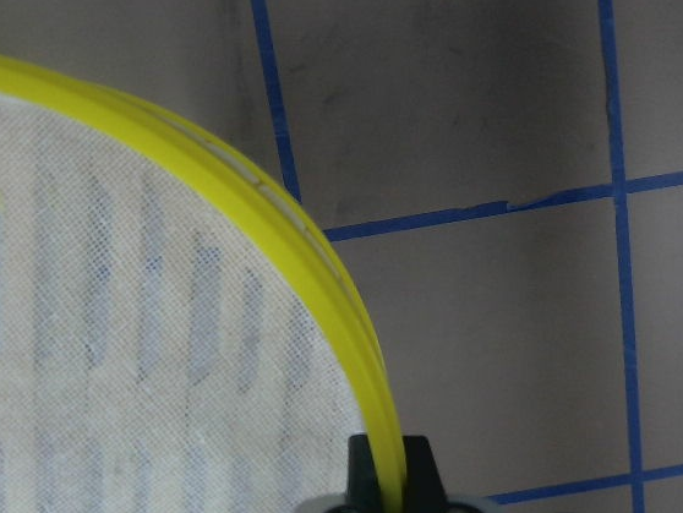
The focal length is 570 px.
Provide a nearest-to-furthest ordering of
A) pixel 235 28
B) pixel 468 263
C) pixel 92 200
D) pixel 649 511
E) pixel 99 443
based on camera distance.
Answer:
pixel 92 200 < pixel 99 443 < pixel 235 28 < pixel 468 263 < pixel 649 511

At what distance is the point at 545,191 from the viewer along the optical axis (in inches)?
16.20

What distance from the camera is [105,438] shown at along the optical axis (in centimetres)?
16.3

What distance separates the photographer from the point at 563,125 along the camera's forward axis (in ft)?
1.320

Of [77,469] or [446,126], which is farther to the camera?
[446,126]

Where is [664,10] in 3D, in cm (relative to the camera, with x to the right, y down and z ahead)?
(22.4, -17.1, 38.7)

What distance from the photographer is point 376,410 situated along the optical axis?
0.405 ft

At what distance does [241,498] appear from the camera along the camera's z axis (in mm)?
162

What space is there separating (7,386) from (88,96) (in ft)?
0.309

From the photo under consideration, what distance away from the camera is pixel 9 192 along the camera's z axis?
0.143 m

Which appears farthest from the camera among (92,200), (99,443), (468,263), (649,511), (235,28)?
(649,511)

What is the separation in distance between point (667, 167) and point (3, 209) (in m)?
0.422

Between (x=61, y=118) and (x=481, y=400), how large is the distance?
1.261 ft

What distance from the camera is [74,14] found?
1.266ft

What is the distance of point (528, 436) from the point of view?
0.450 meters

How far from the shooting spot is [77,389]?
0.160 m

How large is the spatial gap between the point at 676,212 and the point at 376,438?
385 millimetres

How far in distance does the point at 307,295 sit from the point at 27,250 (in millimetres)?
81

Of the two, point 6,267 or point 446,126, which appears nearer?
point 6,267

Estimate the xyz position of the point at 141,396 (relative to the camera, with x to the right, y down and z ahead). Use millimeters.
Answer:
(-56, 39, 158)

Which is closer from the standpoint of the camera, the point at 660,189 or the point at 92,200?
the point at 92,200

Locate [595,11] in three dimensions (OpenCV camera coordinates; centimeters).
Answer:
(17.5, -16.9, 38.7)

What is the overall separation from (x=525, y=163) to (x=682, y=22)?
143 mm
